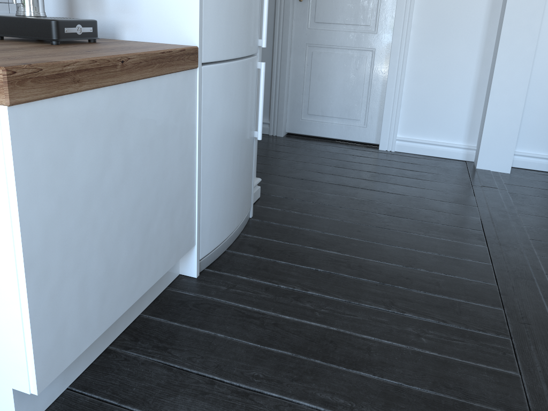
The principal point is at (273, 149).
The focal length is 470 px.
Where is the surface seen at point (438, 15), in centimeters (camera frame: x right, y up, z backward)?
(118, 96, -339)

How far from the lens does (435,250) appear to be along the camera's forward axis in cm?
214

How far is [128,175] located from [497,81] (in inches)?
109

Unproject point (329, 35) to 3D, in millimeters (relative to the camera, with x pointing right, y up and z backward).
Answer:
(436, 900, -3710)

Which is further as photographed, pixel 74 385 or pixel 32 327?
pixel 74 385

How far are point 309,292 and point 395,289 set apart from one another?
0.34 metres

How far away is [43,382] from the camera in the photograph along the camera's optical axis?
1075 mm

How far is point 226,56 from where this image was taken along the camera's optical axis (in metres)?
1.76

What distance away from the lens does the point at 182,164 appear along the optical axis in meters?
1.59

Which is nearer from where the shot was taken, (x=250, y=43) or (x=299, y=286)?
(x=299, y=286)

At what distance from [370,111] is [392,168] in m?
0.64

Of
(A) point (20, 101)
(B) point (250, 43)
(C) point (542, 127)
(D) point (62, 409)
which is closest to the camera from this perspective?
(A) point (20, 101)

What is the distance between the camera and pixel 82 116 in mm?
1081

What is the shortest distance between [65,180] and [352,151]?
280cm

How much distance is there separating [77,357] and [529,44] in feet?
10.2

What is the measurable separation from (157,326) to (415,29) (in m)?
2.80

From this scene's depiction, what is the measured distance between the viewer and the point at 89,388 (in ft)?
4.18

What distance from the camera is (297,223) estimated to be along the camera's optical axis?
234 cm

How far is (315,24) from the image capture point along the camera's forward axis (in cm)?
373

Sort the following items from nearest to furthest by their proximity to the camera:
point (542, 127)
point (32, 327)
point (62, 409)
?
point (32, 327) < point (62, 409) < point (542, 127)

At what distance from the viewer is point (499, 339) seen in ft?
5.13

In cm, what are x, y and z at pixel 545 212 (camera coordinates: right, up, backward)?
(153, -36, -266)

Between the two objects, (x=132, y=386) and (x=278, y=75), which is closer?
(x=132, y=386)
